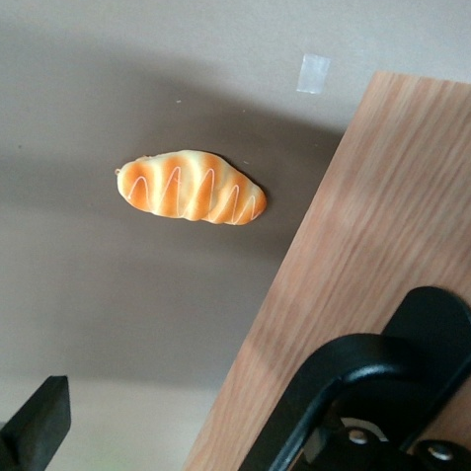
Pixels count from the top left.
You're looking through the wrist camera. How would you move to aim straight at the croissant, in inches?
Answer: 0.0 inches to the right, 2.8 inches up
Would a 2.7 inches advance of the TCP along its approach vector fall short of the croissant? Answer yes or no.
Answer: Yes
